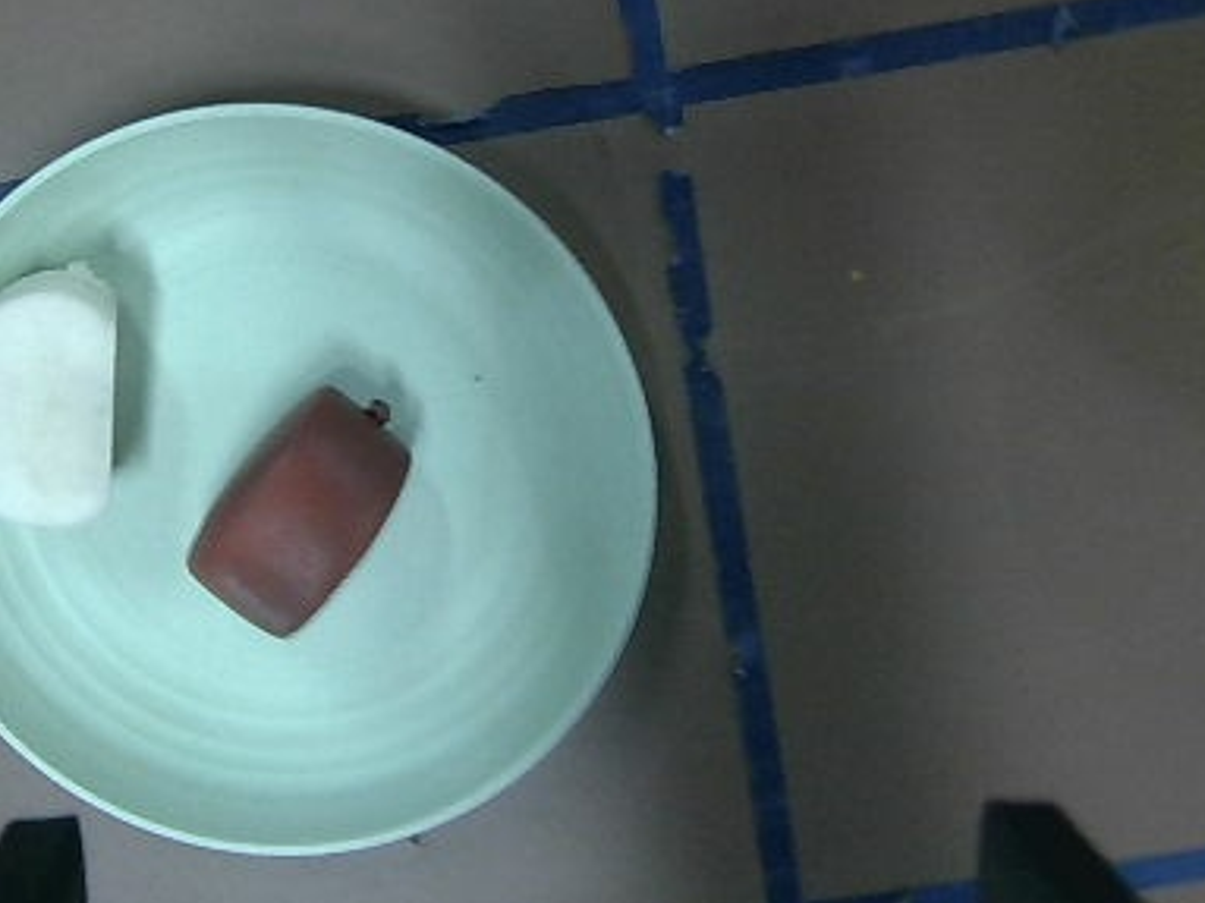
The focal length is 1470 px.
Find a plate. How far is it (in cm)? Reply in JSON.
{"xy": [479, 325], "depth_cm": 36.8}
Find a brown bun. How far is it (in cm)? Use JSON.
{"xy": [300, 514], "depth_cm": 35.4}
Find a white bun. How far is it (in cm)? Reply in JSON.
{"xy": [39, 398], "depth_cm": 36.2}
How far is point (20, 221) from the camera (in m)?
0.358
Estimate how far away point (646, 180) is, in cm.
36.6
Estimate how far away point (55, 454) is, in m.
0.365
